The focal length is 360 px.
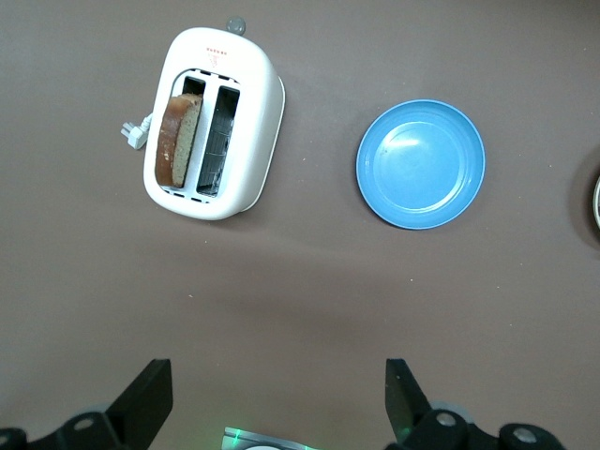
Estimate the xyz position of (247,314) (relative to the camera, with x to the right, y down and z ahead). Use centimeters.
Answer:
(-9.7, 14.9, 63.2)

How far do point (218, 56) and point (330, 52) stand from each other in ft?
0.707

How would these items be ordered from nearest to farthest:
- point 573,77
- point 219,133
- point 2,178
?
point 219,133 → point 573,77 → point 2,178

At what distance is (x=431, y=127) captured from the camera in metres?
0.561

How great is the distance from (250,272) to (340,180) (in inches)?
8.49

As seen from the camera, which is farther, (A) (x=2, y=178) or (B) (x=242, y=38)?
(A) (x=2, y=178)

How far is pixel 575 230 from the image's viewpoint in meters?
0.589

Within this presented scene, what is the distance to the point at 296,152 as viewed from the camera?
0.583m

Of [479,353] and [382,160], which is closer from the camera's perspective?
[382,160]

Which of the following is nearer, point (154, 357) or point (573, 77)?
point (573, 77)

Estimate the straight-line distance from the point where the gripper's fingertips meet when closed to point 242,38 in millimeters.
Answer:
375

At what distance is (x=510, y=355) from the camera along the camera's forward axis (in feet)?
2.063

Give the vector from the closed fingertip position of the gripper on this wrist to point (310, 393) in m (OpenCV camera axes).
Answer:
(0.024, 0.234, 0.489)

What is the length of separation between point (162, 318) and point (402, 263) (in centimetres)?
42.8

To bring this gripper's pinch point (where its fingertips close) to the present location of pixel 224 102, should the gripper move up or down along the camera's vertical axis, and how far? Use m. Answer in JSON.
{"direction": "up", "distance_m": 0.220}

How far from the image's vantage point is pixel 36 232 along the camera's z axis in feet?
2.034

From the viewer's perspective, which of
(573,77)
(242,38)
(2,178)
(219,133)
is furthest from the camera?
(2,178)

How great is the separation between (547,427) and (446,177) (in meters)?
0.494

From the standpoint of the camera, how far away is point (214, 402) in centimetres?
66.5

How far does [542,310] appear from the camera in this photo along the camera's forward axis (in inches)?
24.15

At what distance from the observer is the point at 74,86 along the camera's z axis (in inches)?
22.73

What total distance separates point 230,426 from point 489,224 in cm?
58.5

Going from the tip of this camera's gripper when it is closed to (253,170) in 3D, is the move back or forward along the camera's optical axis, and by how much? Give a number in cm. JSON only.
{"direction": "forward", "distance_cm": 29.4}

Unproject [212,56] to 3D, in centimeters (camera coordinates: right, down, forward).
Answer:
(-10.3, -19.5, 40.9)

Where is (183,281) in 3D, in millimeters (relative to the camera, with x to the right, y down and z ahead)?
(-207, 91, 626)

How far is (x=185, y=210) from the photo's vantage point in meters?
0.441

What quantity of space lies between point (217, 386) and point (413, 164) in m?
0.518
